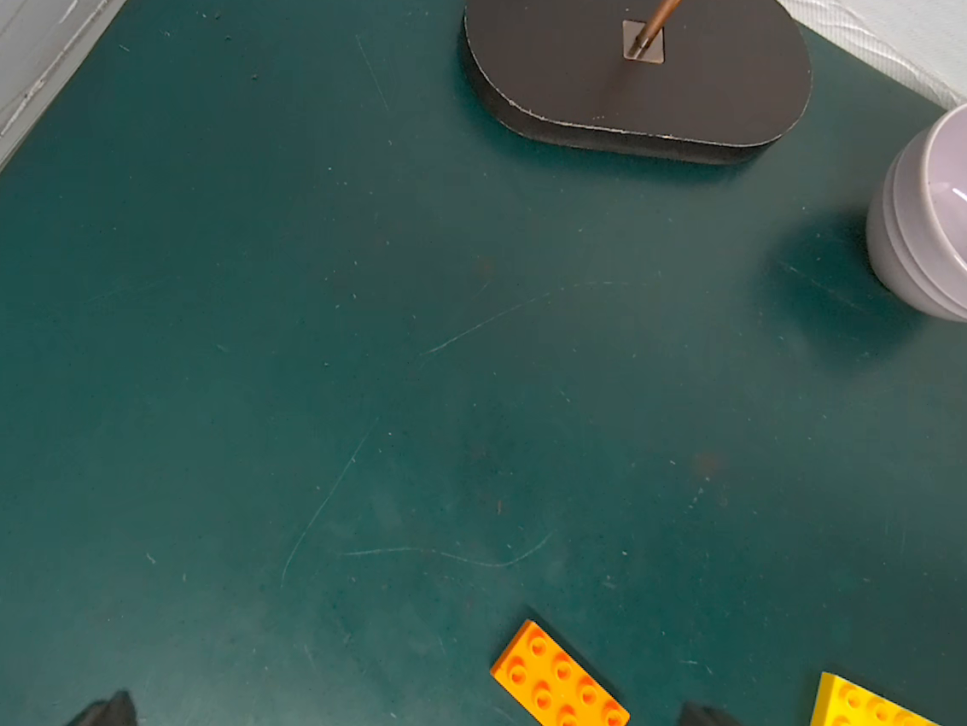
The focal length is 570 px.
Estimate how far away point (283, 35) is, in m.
0.346
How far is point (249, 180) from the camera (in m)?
0.326
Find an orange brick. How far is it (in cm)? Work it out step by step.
Pixel: (555, 690)
Opposite edges: (538, 719), (584, 672)
Size in the image = sqrt((584 - 538)**2 + (719 - 672)**2) = 66 px
Real size ~ 3.2 cm
Depth = focal length * real size / size in the image = 570 * 3.2 / 66 = 27.6 cm
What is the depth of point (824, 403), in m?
0.337
